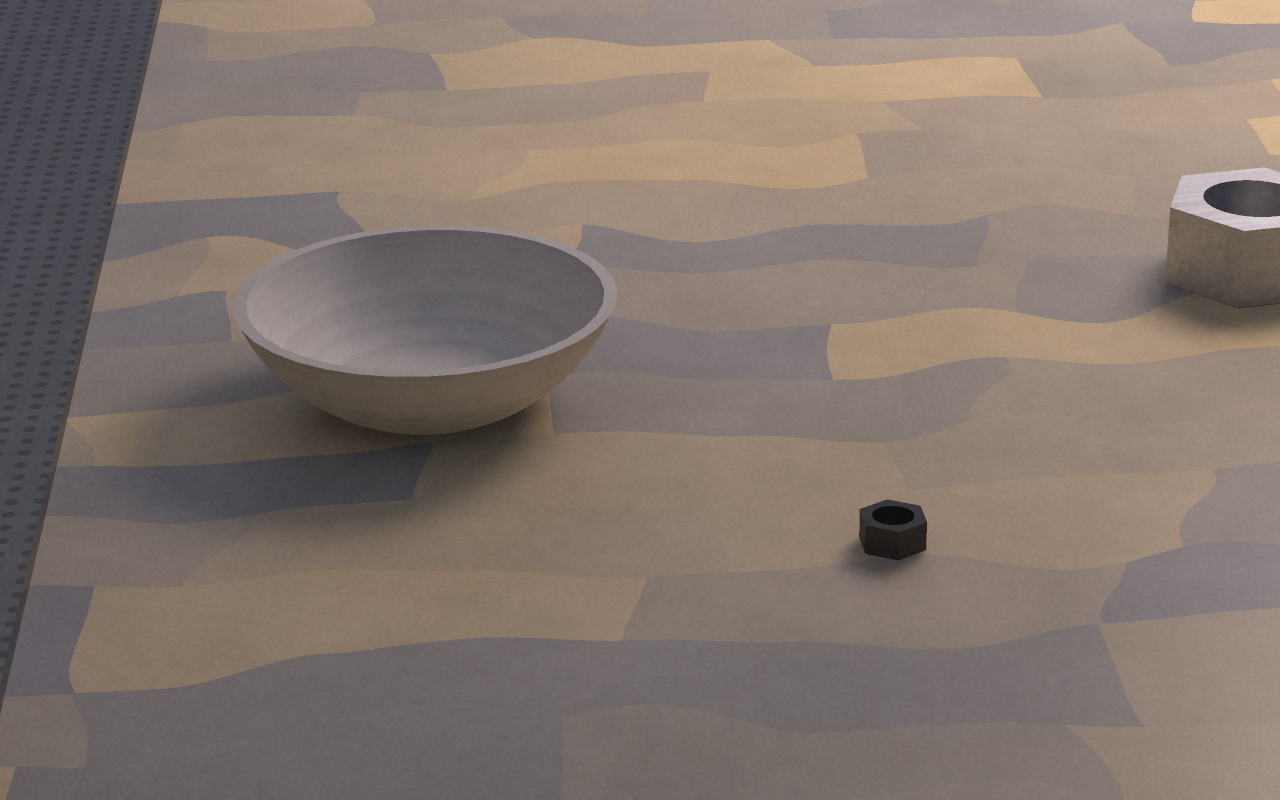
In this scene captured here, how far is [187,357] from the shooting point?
0.729m

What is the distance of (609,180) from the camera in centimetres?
83.1

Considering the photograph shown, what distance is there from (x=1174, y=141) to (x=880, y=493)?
235 millimetres

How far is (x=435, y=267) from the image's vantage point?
0.732m

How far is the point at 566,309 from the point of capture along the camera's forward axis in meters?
0.714

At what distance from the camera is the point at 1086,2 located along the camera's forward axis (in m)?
0.967

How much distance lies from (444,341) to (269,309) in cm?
4.4

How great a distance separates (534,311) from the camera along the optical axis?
72.2cm

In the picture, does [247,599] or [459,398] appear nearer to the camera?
[247,599]

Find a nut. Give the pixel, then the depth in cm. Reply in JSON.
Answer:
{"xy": [893, 529], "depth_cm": 63.0}

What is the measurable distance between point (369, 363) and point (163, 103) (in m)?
0.208

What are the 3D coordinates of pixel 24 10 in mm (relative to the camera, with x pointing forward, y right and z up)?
(3613, -724, 458)

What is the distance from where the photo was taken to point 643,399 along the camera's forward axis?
70.4cm

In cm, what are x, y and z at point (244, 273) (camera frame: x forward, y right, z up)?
(77.5, -10.0, 3.2)

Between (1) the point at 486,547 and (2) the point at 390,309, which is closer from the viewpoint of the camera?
(1) the point at 486,547

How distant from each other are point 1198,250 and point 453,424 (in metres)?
0.197

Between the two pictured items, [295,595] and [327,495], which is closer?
[295,595]

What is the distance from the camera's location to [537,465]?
2.211 feet
